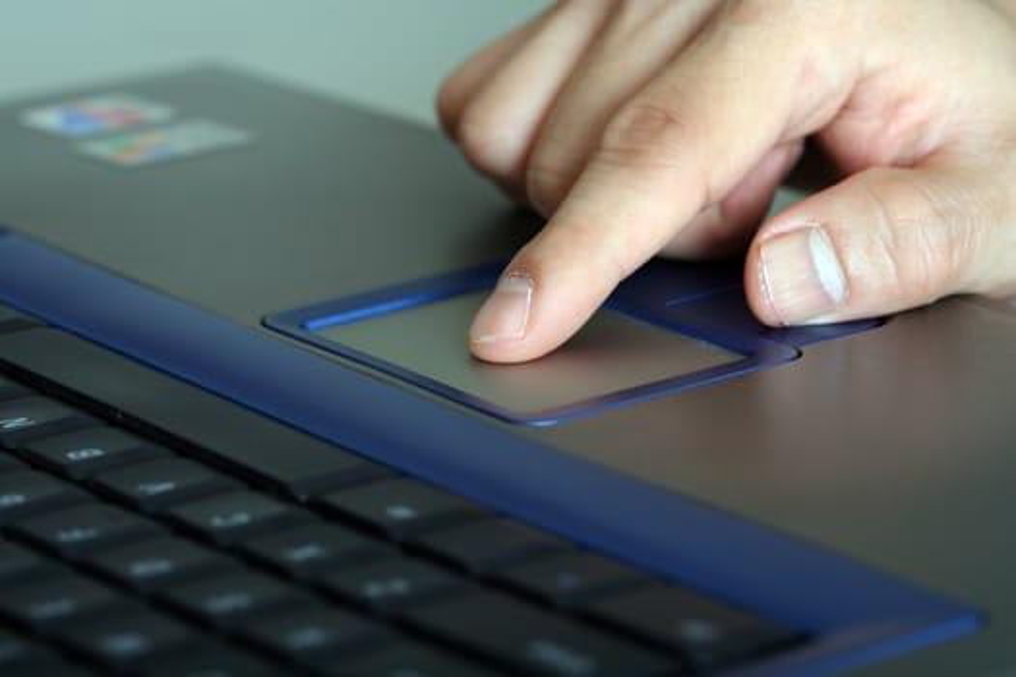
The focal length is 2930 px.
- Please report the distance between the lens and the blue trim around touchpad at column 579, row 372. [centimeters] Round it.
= 41
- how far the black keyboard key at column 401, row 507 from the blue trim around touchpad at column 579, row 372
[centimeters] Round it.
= 6
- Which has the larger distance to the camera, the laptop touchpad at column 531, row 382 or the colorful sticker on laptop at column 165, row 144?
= colorful sticker on laptop
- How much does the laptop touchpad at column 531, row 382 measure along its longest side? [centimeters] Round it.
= 6
